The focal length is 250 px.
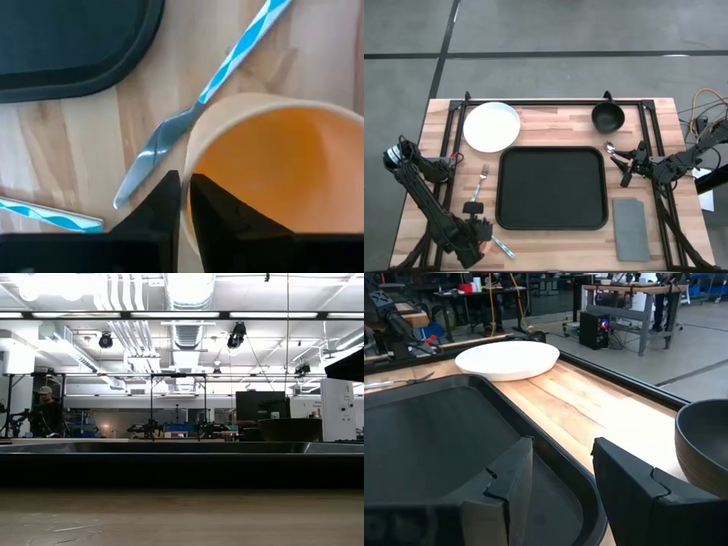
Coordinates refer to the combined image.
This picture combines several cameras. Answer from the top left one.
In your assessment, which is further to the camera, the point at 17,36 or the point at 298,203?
the point at 17,36

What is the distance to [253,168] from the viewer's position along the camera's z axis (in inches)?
6.82

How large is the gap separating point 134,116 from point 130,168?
0.140ft

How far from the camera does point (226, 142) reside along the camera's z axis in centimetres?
17.9

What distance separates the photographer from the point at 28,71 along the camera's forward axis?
0.576 feet

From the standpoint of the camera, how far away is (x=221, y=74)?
17.3cm

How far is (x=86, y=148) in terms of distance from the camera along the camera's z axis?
0.632 ft

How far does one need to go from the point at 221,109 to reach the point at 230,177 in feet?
0.161

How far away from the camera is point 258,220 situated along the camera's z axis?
0.065 meters

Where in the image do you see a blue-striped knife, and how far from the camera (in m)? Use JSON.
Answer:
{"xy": [222, 68], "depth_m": 0.172}

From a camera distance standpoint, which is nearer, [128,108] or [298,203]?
[298,203]

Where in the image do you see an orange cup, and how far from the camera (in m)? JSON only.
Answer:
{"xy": [290, 167], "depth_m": 0.159}

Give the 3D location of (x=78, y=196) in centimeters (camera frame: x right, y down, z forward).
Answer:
(-8.9, 5.2, 20.4)

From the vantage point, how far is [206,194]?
81 millimetres

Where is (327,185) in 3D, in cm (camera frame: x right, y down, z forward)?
(7.9, 2.7, 13.8)

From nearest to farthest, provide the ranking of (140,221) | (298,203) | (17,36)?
(140,221) < (298,203) < (17,36)

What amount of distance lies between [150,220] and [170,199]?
15mm

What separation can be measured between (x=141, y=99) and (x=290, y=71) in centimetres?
10.6

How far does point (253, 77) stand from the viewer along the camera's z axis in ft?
0.576
